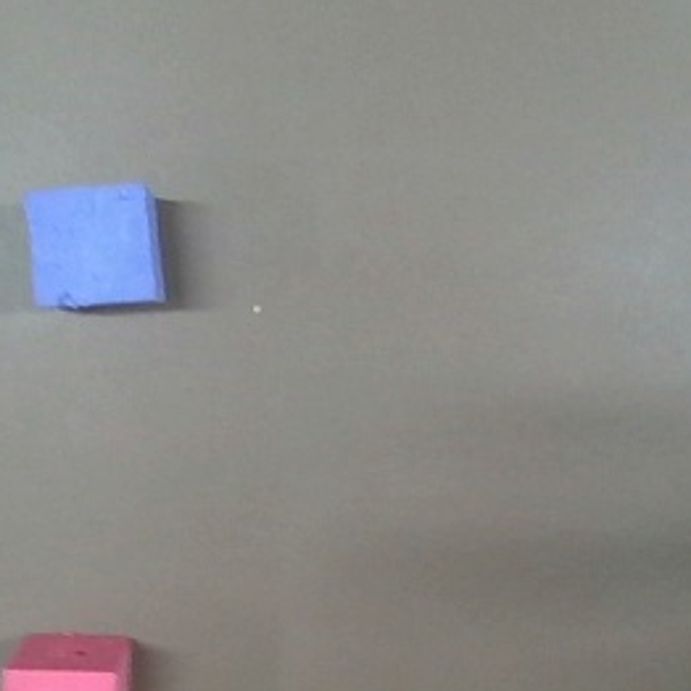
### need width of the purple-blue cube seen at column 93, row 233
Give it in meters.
0.063 m.

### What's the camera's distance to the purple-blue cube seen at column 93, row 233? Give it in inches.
20.3 in.

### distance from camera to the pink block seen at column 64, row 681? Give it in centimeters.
54.3 cm.

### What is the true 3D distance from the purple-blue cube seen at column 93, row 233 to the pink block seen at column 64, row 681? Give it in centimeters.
23.6 cm.

